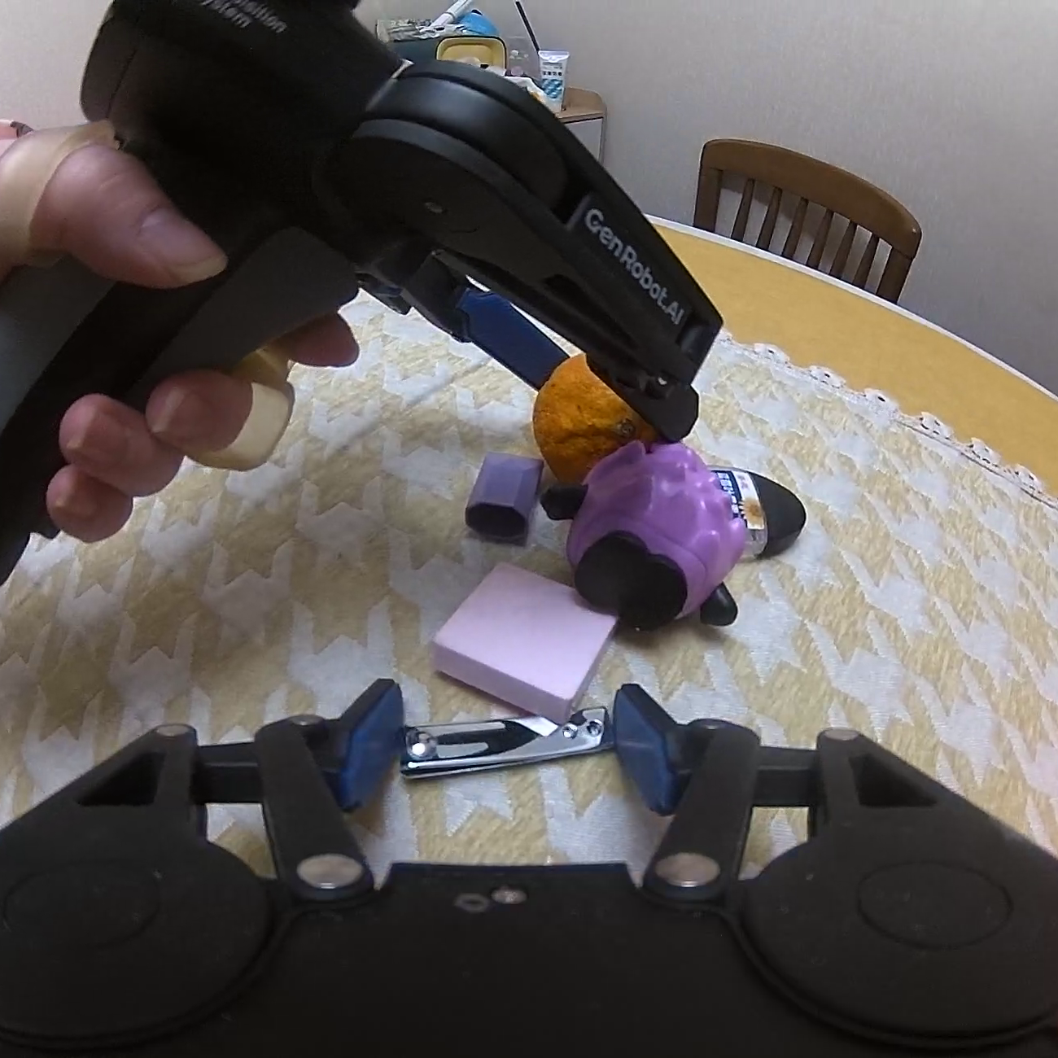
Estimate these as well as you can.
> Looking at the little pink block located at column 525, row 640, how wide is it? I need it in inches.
1.7 in
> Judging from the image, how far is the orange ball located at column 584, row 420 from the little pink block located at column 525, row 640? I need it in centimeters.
7.4 cm
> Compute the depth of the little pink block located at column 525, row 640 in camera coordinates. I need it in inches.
6.6 in
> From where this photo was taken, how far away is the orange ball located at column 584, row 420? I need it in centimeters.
19.1 cm
